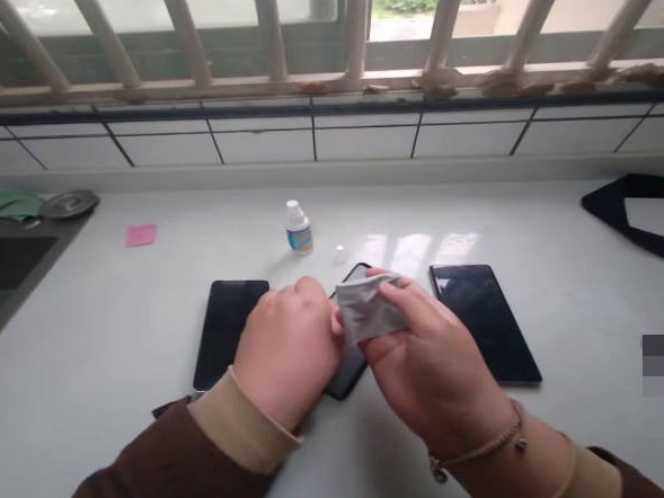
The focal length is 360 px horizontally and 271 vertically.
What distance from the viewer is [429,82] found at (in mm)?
425

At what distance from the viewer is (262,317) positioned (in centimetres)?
32.6

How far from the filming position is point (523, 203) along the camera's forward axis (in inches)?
22.42

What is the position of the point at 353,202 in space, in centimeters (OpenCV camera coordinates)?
(3.3, -9.8, 56.6)

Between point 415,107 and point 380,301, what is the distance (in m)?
0.341

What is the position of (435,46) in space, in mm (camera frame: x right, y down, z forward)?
(125, -322, 391)

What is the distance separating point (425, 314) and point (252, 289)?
22.3 centimetres

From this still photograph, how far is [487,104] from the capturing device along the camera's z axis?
1.508ft

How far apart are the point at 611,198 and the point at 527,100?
0.238m

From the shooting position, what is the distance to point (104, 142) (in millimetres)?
505

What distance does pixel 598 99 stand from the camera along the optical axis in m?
0.460

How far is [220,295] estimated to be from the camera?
424mm

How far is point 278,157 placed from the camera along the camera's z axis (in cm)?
53.5

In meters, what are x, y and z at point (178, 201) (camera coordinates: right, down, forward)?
(-0.261, -0.106, 0.586)

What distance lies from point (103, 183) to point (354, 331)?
0.529m

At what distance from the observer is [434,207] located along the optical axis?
0.562m
